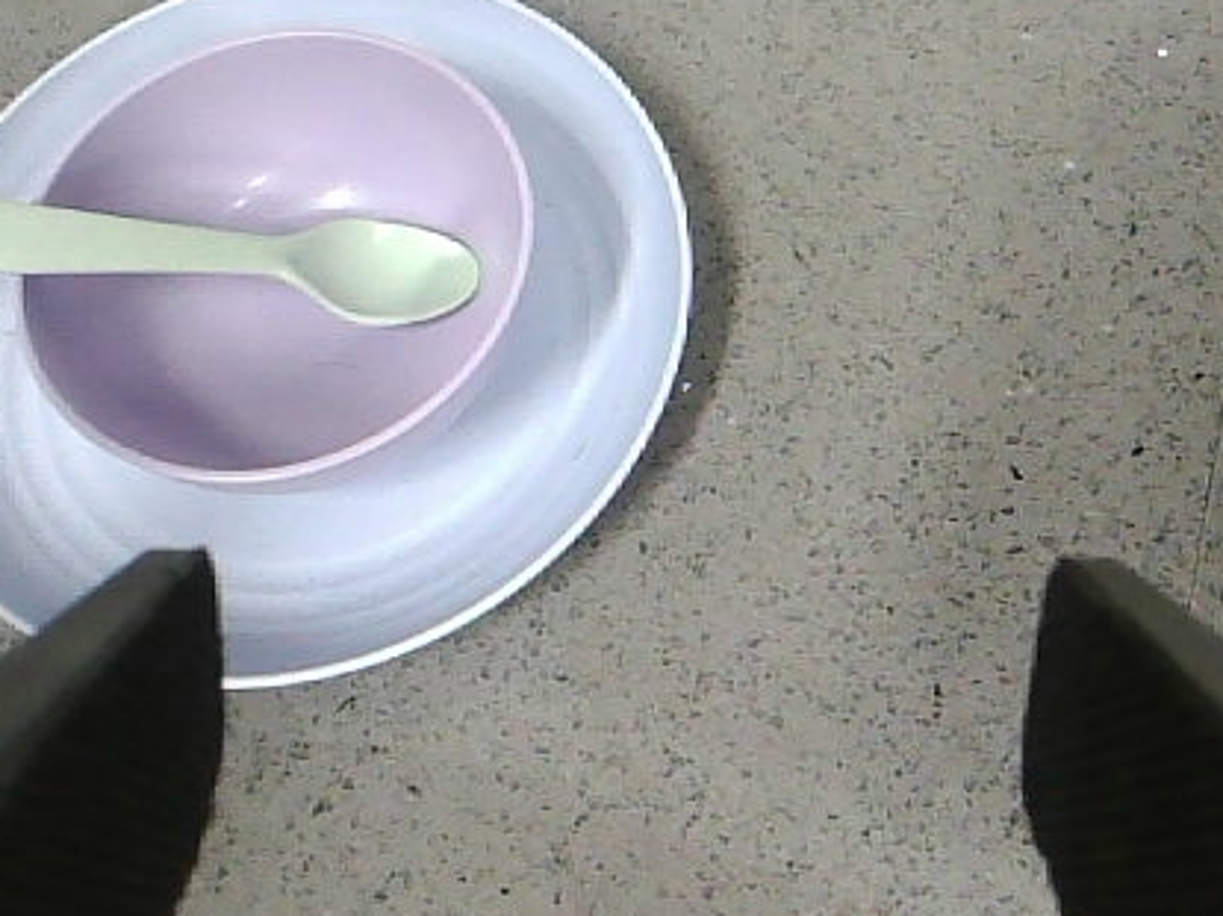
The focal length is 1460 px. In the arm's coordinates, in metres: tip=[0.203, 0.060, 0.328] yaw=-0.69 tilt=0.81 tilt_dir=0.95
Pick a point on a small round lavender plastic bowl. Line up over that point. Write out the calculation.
Small round lavender plastic bowl: pixel (231, 384)
Going straight down, the gripper lands at: (697, 870)
Offset right in the picture ~ -0.127 m
Offset up in the picture ~ 0.124 m
Picture right, in the arm's axes = (cos(yaw), sin(yaw)) = (cos(-0.69), sin(-0.69)) = (0.771, -0.637)
Picture up, in the arm's axes = (-sin(yaw), cos(yaw)) = (0.637, 0.771)
Move = offset right * picture right + offset up * picture up = -0.127 * (0.771, -0.637) + 0.124 * (0.637, 0.771) = (-0.019, 0.177) m
Target = tip + move = (0.203, 0.060) + (-0.019, 0.177) = (0.184, 0.237) m
Length of the move = sqrt((-0.019)**2 + 0.177**2) = 0.178 m
Already lined up (within 0.02 m)? 0.178 >= 0.02, so no
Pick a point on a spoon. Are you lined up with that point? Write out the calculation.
Spoon: pixel (375, 269)
Going straight down, the gripper lands at: (697, 870)
Offset right in the picture ~ -0.088 m
Offset up in the picture ~ 0.155 m
Picture right, in the arm's axes = (cos(yaw), sin(yaw)) = (cos(-0.69), sin(-0.69)) = (0.771, -0.637)
Picture up, in the arm's axes = (-sin(yaw), cos(yaw)) = (0.637, 0.771)
Move = offset right * picture right + offset up * picture up = -0.088 * (0.771, -0.637) + 0.155 * (0.637, 0.771) = (0.031, 0.176) m
Target = tip + move = (0.203, 0.060) + (0.031, 0.176) = (0.234, 0.236) m
Length of the move = sqrt(0.031**2 + 0.176**2) = 0.179 m
Lined up (within 0.02 m)? 0.179 >= 0.02, so no
